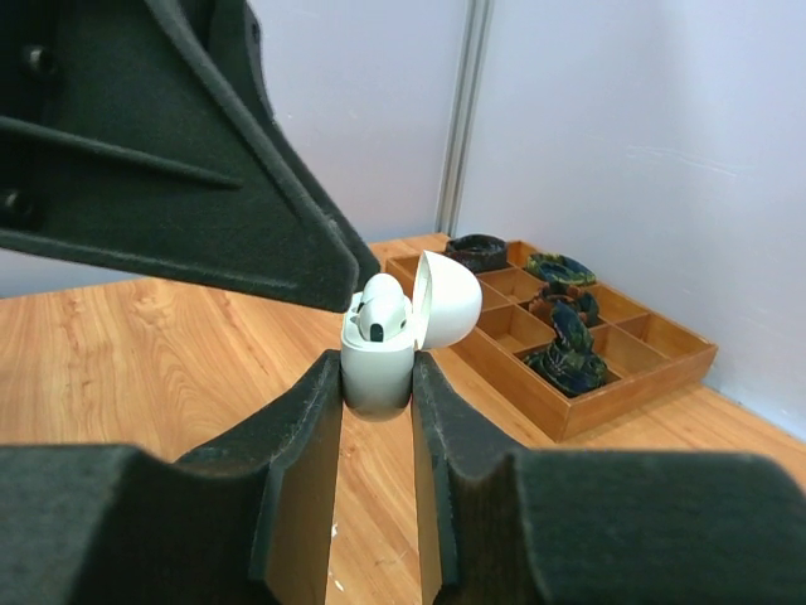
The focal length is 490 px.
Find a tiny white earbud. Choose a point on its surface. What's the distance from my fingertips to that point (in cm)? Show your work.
Where the fingertips would meet: at (378, 363), depth ≈ 14.9 cm
Tiny white earbud: at (382, 318), depth ≈ 12.8 cm
Forward = object depth − fingertip depth = 12.8 − 14.9 = -2.1 cm
Right of the fingertips ≈ 0.2 cm
Down from the fingertips ≈ -1.5 cm
Total distance = √(forward² + right² + down²) = √((-2.1)² + 0.2² + (-1.5)²) = 2.6 cm
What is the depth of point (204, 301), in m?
0.640
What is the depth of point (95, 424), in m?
0.435
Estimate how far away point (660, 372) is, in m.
0.527
